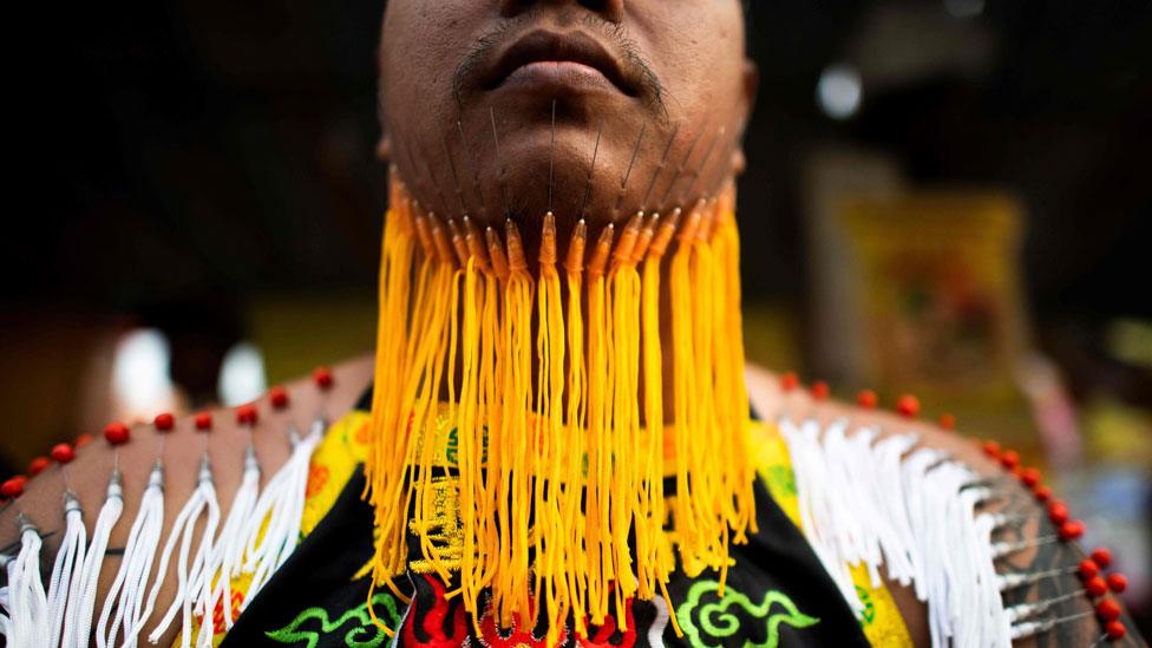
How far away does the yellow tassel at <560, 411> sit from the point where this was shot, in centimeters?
47.5

